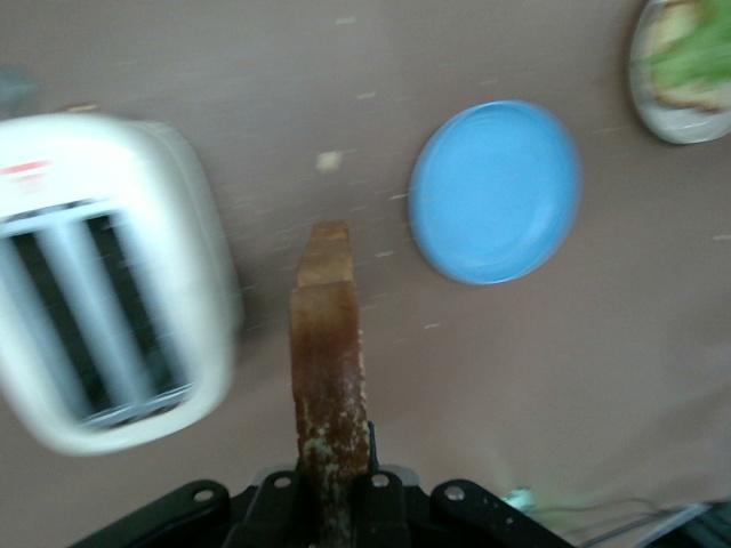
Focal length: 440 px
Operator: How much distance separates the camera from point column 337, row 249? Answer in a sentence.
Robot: Point column 337, row 249 sits 17.8 cm from the camera.
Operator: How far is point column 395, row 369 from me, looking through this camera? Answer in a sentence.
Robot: Measured from the camera, point column 395, row 369 is 53.5 cm away.
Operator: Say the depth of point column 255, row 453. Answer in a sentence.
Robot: Seen from the camera, point column 255, row 453 lies at a depth of 51.3 cm.
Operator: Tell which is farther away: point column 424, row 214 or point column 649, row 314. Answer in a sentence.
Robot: Comparing how far point column 424, row 214 and point column 649, row 314 are from the camera, the farther is point column 649, row 314.
